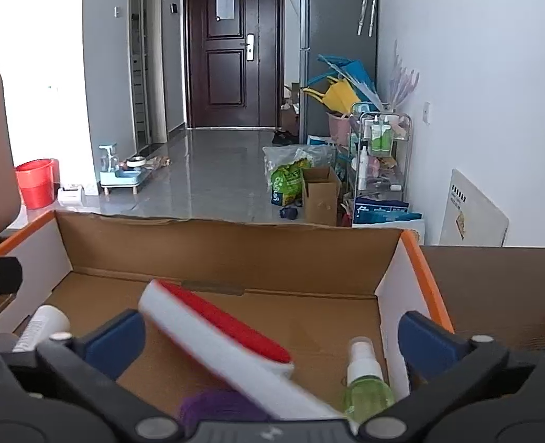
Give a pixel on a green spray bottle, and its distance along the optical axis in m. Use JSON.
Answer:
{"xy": [366, 378], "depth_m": 0.213}

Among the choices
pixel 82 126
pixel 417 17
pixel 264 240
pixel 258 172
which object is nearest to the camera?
pixel 264 240

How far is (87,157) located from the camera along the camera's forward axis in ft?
8.207

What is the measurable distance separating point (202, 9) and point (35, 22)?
235.0 centimetres

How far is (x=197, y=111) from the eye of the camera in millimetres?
4519

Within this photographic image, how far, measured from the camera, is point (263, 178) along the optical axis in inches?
118.56

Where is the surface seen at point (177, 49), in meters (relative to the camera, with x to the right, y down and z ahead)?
(-1.091, -1.976, 4.078)

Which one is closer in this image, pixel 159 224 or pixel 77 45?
pixel 159 224

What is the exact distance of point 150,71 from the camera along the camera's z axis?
11.738 ft

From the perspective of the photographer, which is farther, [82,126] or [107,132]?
[107,132]

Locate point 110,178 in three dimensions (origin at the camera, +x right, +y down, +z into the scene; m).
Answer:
(-1.155, -0.307, 2.615)

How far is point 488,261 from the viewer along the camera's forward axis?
1.265 ft

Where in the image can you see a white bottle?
(41, 328)

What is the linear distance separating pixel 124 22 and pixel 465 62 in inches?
107.46

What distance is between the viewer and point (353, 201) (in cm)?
186.4

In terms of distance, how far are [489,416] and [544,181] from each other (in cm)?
86.6

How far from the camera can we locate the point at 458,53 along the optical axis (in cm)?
115.5

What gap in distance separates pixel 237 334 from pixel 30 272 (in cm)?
20.5

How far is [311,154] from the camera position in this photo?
254.2cm
